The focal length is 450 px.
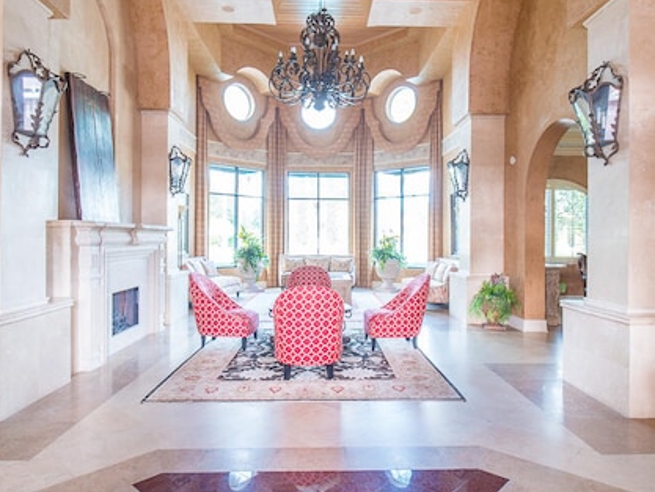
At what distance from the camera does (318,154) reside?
42.1 feet

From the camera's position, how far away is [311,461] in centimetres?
281

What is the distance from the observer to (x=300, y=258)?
41.3ft

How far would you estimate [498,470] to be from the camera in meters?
2.69

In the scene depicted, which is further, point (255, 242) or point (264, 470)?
point (255, 242)

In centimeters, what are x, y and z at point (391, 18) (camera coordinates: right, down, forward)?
(107, -380, 756)

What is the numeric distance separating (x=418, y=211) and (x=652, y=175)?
9.03 meters

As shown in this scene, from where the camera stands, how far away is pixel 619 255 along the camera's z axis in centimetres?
363

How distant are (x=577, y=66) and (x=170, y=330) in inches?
250

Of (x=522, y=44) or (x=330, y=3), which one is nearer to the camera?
(x=522, y=44)

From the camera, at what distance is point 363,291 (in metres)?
12.1

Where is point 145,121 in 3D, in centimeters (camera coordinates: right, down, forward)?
(-290, -197, 723)

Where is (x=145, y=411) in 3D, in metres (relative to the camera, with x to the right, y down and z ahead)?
(-1.46, 1.32, 3.65)

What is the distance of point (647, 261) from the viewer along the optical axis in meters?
3.52

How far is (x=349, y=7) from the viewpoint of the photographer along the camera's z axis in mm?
9100

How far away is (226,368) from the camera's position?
4839 mm

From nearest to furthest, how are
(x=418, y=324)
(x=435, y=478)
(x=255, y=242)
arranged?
(x=435, y=478) < (x=418, y=324) < (x=255, y=242)

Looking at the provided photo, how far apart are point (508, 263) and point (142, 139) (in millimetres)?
6229

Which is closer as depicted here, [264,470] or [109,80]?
[264,470]

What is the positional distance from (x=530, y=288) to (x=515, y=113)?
2.69 metres

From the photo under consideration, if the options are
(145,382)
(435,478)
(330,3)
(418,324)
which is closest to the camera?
(435,478)

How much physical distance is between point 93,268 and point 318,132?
8984mm

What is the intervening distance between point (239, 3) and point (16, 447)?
6.65 meters
